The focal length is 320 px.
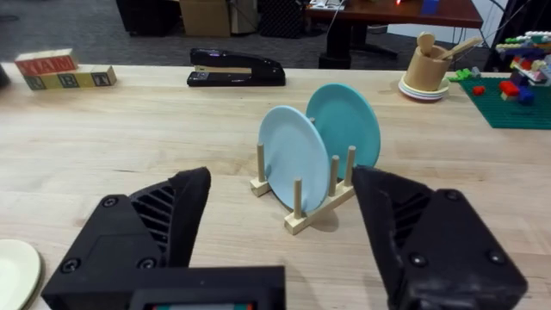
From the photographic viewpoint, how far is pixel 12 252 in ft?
1.050

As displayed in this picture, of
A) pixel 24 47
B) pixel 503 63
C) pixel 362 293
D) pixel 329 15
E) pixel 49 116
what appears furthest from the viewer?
pixel 24 47

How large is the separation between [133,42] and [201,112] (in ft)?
10.293

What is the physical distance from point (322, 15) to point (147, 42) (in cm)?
245.5

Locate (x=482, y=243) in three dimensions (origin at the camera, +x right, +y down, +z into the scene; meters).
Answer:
(0.073, 0.033, 0.112)

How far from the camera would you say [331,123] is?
374mm

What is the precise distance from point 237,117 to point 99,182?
0.216 m

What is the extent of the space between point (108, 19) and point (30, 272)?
13.871ft

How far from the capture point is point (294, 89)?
0.578m

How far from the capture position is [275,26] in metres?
3.125

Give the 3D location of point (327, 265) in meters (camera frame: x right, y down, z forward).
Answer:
(0.047, 0.113, 0.309)

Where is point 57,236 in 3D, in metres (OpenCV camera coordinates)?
(-0.240, 0.093, 0.340)

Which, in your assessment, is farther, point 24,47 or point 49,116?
point 24,47

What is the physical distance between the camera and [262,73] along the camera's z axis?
0.581 m

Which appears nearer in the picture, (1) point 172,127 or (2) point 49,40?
(1) point 172,127

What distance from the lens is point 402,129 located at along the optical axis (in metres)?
0.477

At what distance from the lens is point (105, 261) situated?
0.110 m

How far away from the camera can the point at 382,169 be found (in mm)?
413

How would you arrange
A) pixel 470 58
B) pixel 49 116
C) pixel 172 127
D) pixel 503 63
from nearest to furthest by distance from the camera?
pixel 172 127 → pixel 49 116 → pixel 503 63 → pixel 470 58

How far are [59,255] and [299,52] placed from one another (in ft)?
9.161

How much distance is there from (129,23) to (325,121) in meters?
3.489

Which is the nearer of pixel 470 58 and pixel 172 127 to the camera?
pixel 172 127

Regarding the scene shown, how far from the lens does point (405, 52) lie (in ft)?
8.877
